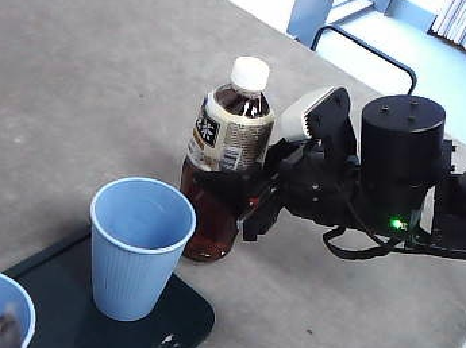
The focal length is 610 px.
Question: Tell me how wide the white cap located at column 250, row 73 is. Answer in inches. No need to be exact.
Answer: 1 inch.

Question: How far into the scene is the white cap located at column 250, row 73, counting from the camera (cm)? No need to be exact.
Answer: 51 centimeters.

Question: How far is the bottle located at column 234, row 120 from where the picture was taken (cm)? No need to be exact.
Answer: 52 centimeters.

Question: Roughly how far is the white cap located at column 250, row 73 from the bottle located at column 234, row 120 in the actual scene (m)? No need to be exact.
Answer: 0.04 meters.

